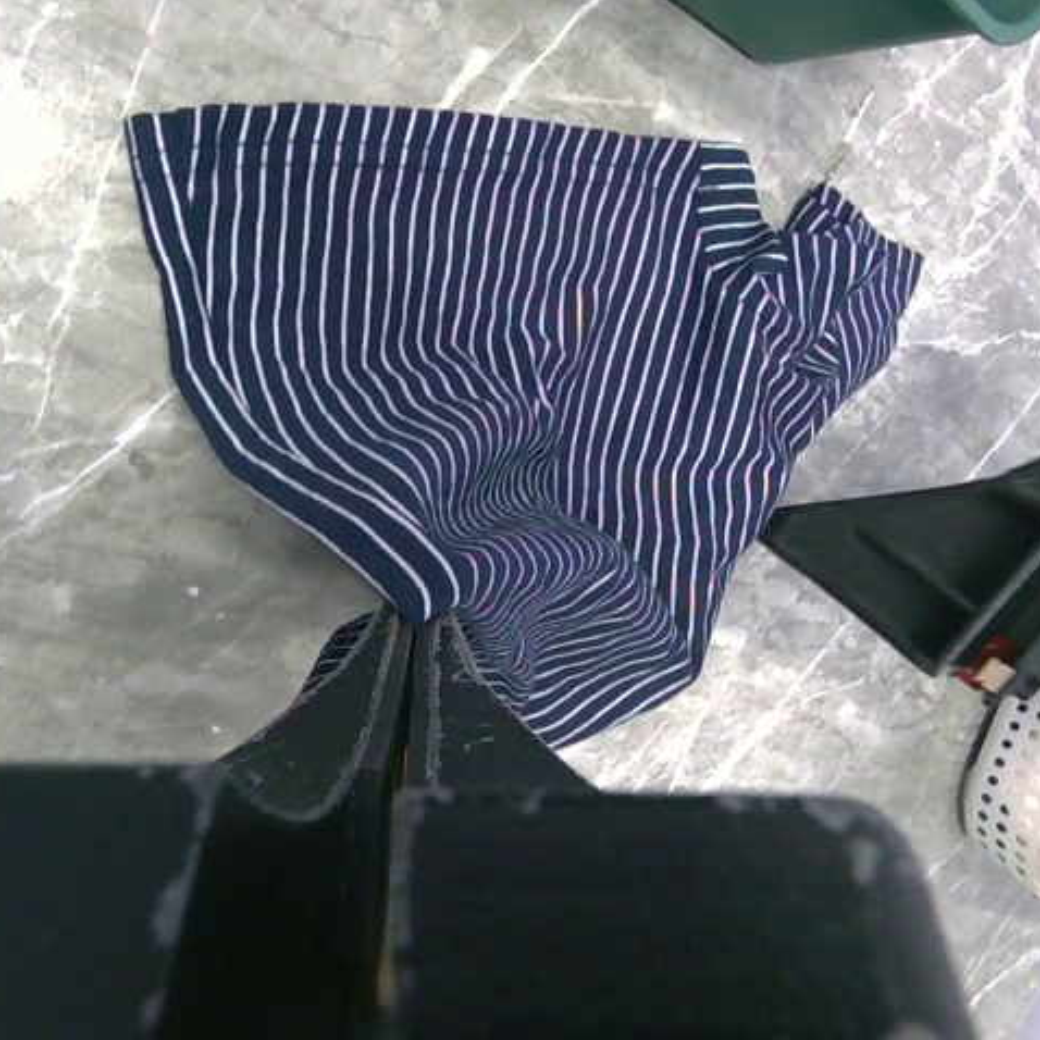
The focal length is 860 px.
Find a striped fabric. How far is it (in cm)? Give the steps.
Pixel: (525, 360)
Opposite edges: (130, 130), (768, 512)
Size in the image = √((768 - 130)² + (512 - 130)²) = 744 px
Physical size ≈ 23.4 cm
Distance = focal length × physical size / size in the image = 860 × 23.4 / 744 = 27.0 cm
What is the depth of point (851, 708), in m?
0.42
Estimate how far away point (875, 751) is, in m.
0.44
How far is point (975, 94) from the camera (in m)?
0.36
